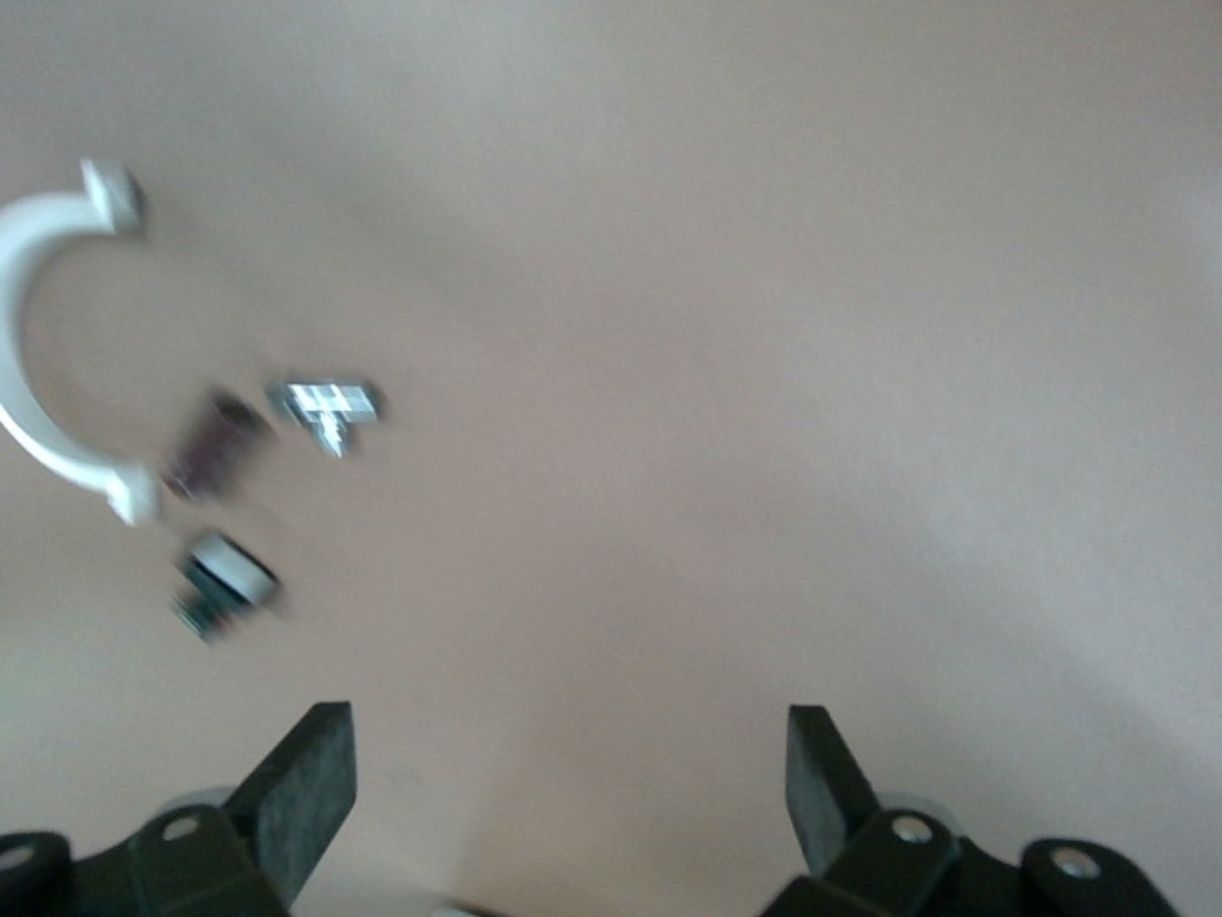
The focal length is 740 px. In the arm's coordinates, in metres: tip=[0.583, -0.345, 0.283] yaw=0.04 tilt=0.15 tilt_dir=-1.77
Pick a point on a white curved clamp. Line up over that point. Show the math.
White curved clamp: pixel (41, 224)
Going straight down, the gripper lands at: (615, 460)
Error right in the picture ≈ -0.315 m
Error up in the picture ≈ 0.142 m
Picture right, in the arm's axes = (cos(yaw), sin(yaw)) = (cos(0.04), sin(0.04)) = (0.999, 0.040)
Picture up, in the arm's axes = (-sin(yaw), cos(yaw)) = (-0.040, 0.999)
Move = error right · picture right + error up · picture up = -0.315 · (0.999, 0.040) + 0.142 · (-0.040, 0.999) = (-0.320, 0.129) m
Target = tip + move = (0.583, -0.345) + (-0.320, 0.129) = (0.263, -0.216) m
Distance to move = √((-0.320)² + 0.129²) = 0.345 m
Already lined up (within 0.02 m)? 0.345 ≥ 0.02, so no
